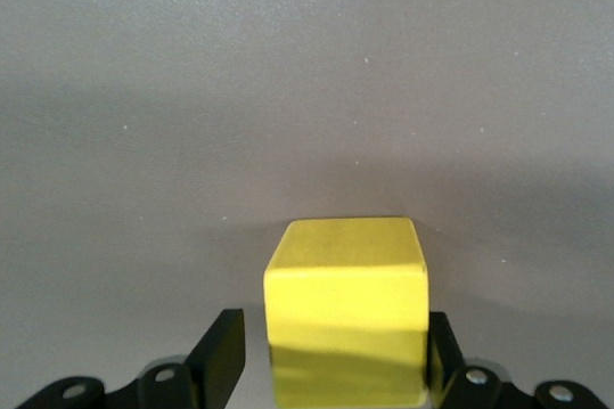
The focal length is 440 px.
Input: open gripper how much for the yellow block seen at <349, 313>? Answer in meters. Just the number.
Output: 0.049
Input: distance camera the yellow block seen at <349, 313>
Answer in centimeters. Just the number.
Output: 13.2
